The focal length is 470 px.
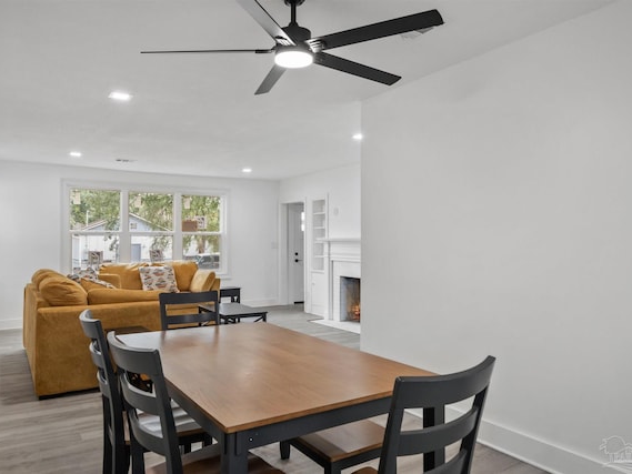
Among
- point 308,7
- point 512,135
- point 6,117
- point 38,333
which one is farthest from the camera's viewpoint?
point 6,117

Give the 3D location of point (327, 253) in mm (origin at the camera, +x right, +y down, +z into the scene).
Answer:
(180, 272, 7701)

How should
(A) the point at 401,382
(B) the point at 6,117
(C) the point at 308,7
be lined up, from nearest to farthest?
(A) the point at 401,382 → (C) the point at 308,7 → (B) the point at 6,117

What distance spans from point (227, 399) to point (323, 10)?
195 centimetres

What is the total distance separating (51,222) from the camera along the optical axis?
711cm

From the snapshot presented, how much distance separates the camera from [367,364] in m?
1.86

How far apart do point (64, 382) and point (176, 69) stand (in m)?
2.67

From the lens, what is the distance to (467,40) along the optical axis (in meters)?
2.80

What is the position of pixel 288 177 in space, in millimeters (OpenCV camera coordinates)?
(-515, -1109, 8694)

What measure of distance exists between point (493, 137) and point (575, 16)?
748mm

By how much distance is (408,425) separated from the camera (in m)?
3.30

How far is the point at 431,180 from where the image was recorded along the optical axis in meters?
3.35

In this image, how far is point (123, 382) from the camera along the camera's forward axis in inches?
61.2

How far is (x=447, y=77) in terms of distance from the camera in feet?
10.7

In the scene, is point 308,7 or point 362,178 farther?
point 362,178

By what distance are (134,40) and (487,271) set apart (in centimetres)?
255

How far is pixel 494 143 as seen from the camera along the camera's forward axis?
9.66 ft

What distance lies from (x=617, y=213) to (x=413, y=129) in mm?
1524

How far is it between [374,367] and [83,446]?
2.13 m

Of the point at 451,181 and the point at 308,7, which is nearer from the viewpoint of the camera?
the point at 308,7

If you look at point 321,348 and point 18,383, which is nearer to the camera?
point 321,348

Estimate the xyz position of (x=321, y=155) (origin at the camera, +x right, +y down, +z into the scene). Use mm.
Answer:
(76, -1126, 6542)

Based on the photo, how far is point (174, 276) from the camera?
7.16 meters
